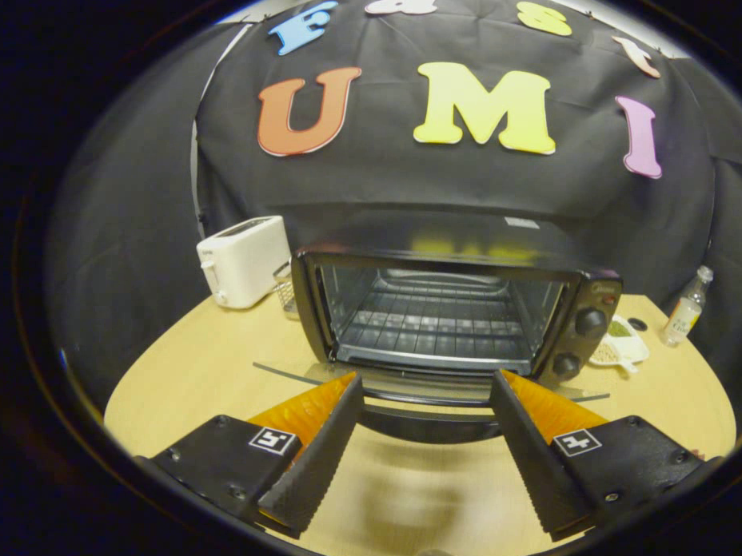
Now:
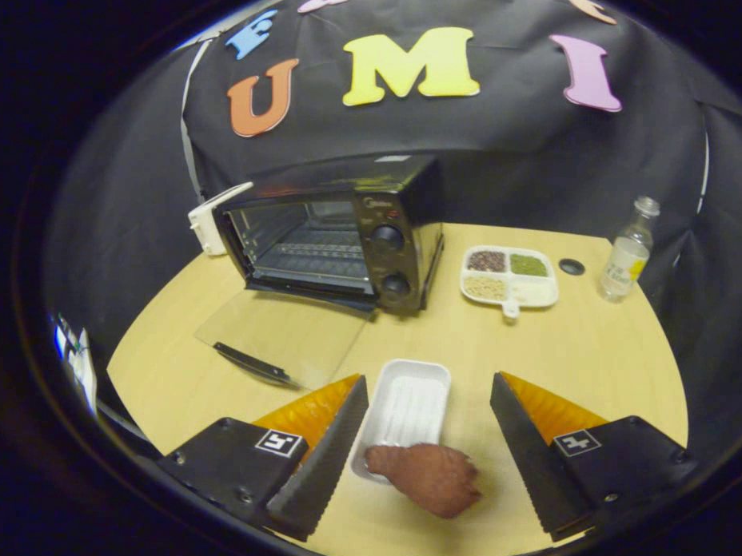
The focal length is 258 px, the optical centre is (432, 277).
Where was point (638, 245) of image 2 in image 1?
[696, 303]
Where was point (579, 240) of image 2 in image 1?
[630, 300]
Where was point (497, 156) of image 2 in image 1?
[563, 219]
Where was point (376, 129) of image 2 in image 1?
[446, 174]
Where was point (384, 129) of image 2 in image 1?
[454, 176]
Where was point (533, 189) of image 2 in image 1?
[587, 252]
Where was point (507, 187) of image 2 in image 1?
hidden
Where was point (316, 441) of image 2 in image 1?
on the gripper
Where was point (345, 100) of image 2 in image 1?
[416, 134]
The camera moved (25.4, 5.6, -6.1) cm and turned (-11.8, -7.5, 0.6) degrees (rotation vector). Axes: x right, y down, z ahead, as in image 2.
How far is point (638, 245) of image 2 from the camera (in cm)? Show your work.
Match in image 1: (696, 303)
Lens distortion: too large to triangulate
Depth by eye ≈ 29.3 cm
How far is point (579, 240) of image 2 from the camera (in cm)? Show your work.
Match in image 1: (630, 300)
Lens distortion: too large to triangulate
Depth by eye ≈ 52.4 cm
